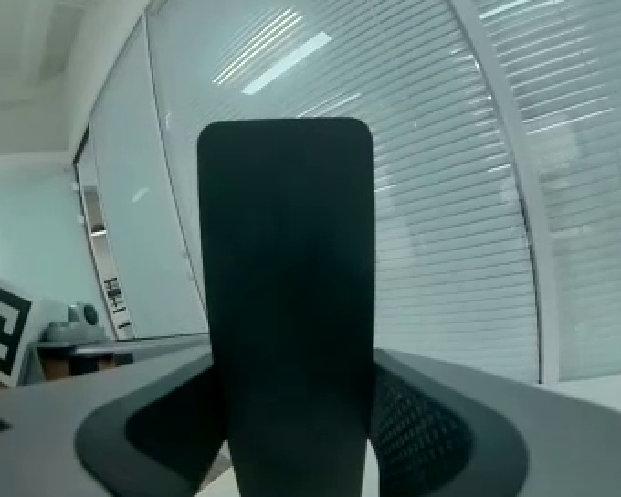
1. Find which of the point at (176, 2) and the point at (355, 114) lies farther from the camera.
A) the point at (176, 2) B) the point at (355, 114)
A
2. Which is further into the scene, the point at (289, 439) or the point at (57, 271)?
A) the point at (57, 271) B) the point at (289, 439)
A
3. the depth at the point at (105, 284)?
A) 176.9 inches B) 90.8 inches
B
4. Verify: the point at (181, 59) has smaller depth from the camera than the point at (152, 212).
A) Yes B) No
A
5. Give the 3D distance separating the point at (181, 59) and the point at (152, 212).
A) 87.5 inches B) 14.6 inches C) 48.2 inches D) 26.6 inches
D
